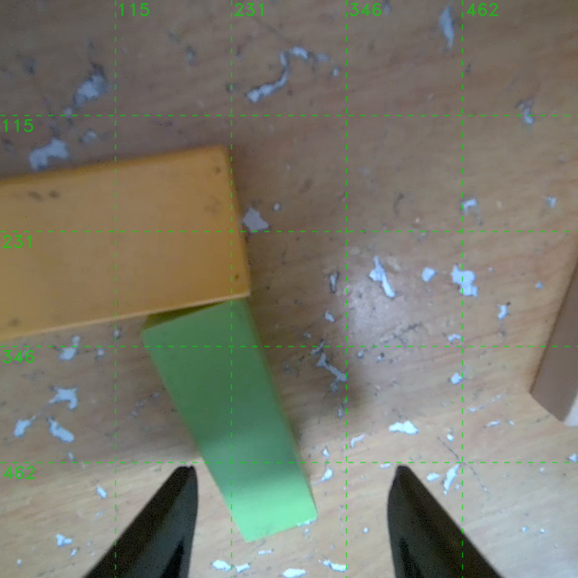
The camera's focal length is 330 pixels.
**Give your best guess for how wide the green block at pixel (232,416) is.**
approximately 2.5 cm

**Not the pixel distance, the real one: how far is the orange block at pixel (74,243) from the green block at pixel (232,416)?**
approximately 5.2 cm

